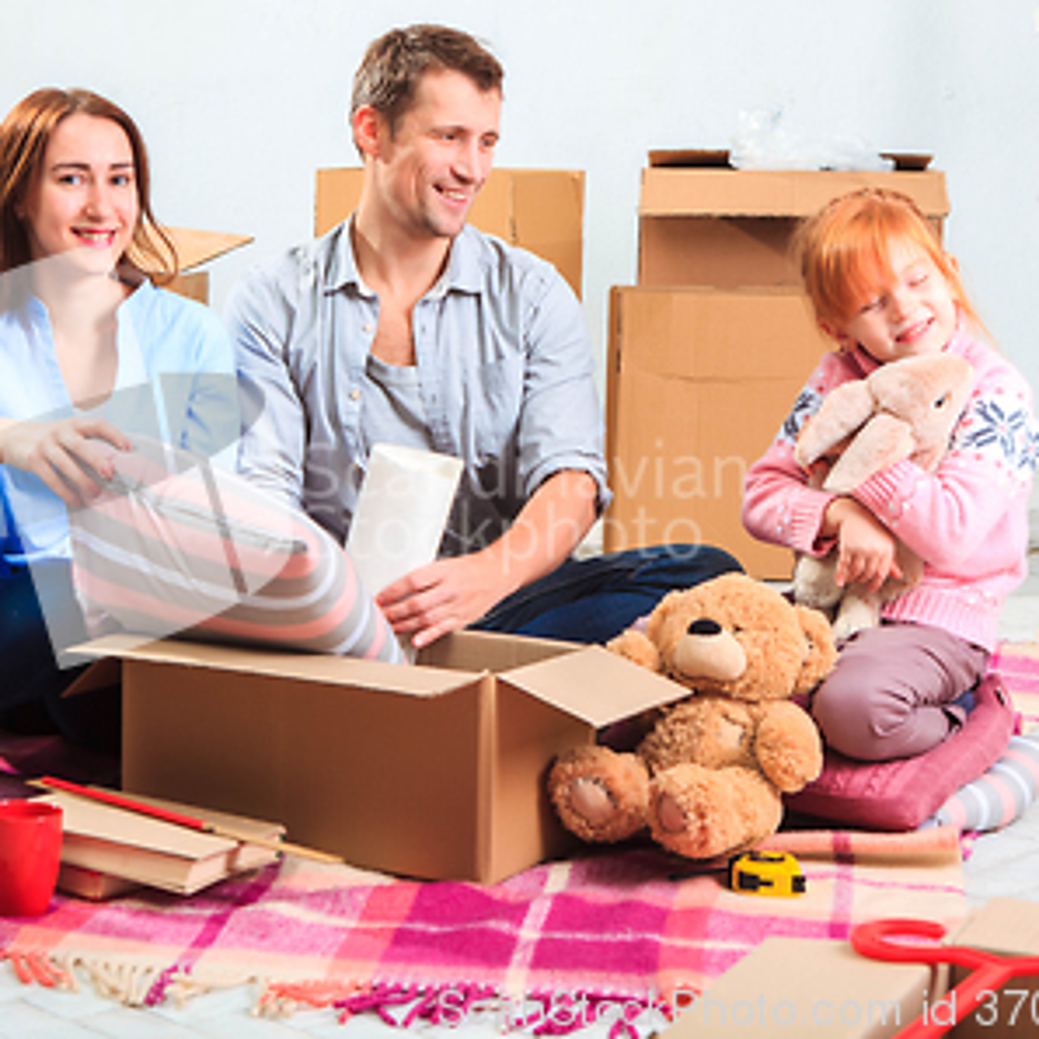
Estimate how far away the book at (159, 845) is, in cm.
147.2
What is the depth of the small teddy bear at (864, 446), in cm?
172.8
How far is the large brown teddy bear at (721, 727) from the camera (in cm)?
157.9
